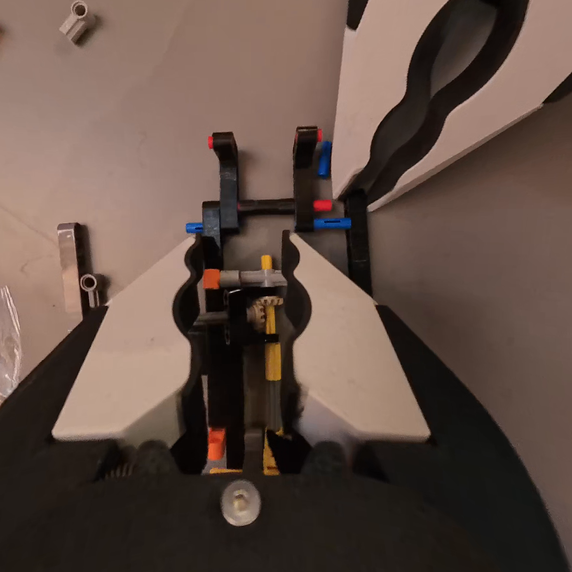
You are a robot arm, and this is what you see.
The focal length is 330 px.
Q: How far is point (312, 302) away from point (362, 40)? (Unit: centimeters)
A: 7.9 centimeters
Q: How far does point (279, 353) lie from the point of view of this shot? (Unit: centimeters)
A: 14.9 centimeters
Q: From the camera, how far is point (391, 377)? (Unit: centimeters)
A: 7.7 centimeters
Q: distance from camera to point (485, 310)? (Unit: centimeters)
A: 16.8 centimeters
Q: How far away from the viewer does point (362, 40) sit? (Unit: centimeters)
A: 9.9 centimeters
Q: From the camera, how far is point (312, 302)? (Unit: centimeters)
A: 9.6 centimeters
